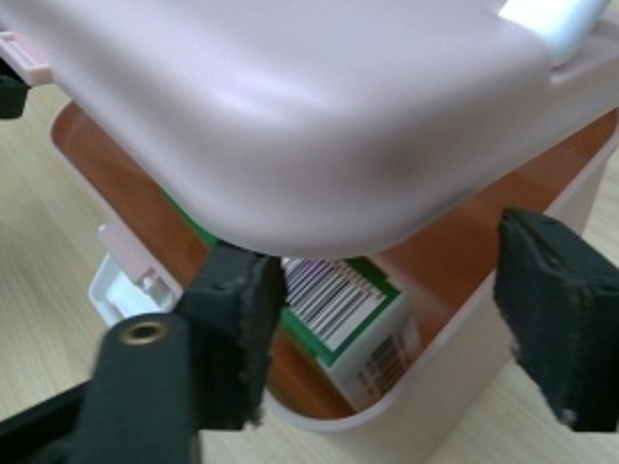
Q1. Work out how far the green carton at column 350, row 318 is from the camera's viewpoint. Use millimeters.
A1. 137 mm.

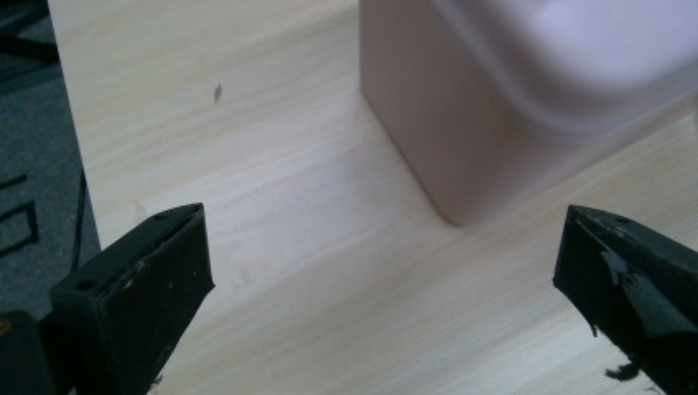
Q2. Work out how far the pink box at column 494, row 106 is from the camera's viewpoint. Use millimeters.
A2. 140 mm.

